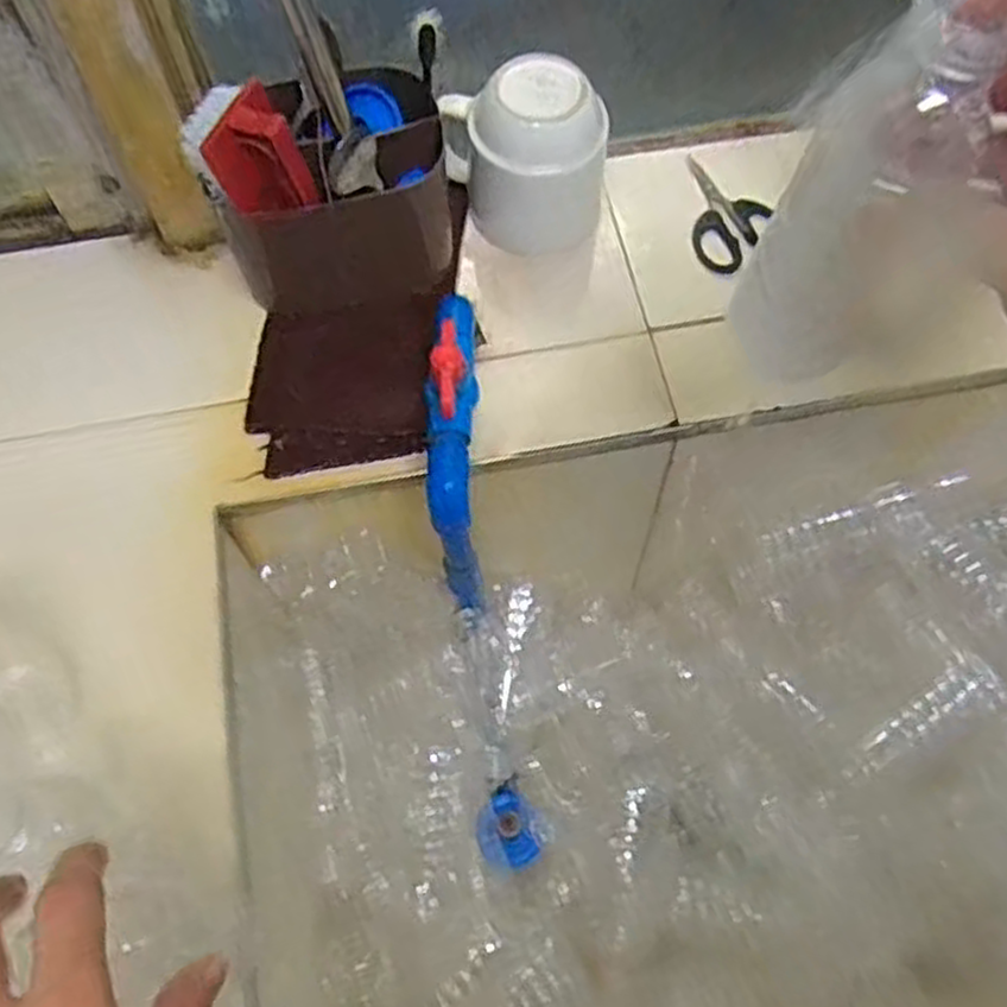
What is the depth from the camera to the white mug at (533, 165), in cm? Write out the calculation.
Edges: (525, 54), (525, 255)
Actual span across the line of sight ≈ 13.8 cm
Span in the image = 255 − 54 = 201 px
Focal length ≈ 910 px
Depth = focal length × actual span / span in the image = 910 × 13.8 / 201 = 62.5 cm
